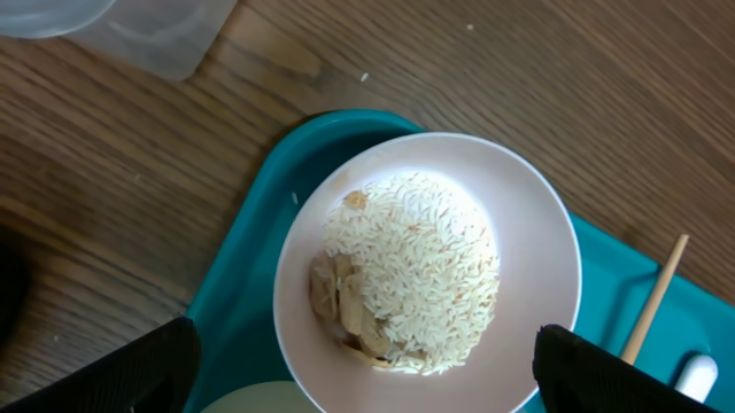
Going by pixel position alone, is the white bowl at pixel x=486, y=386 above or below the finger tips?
below
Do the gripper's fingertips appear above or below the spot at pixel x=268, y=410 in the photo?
above
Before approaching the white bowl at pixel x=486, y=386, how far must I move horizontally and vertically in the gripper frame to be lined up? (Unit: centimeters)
5.1 cm to the right, 6.6 cm down
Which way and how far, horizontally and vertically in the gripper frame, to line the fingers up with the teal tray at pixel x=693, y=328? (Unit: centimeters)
19.1 cm to the right, 8.7 cm down
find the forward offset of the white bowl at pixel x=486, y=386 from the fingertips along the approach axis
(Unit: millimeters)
approximately 38 mm
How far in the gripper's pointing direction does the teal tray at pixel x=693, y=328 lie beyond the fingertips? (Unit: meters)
approximately 0.093 m
